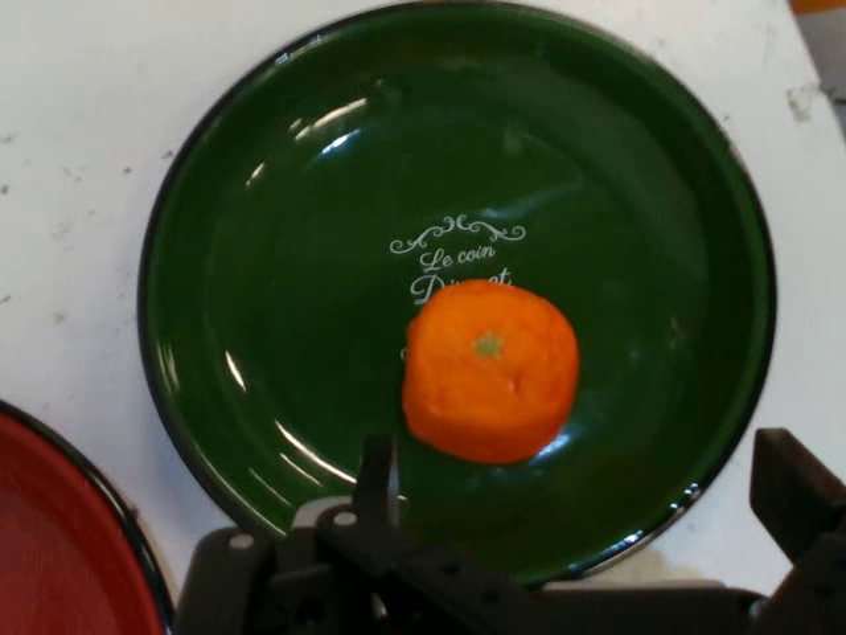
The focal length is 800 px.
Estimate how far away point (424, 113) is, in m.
0.33
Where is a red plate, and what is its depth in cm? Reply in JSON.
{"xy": [53, 528], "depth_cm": 27.8}
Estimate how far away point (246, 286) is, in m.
0.31
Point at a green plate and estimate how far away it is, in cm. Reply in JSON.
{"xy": [265, 263], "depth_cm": 31.5}
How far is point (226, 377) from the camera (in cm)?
29.7
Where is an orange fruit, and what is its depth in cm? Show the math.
Location: (491, 371)
Edges: (483, 464), (499, 282)
Span in pixels = √((499 - 483)² + (464 - 282)²) = 183 px
True span ≈ 6.3 cm
Depth = focal length × true span / span in pixels = 800 × 6.3 / 183 = 27.5 cm
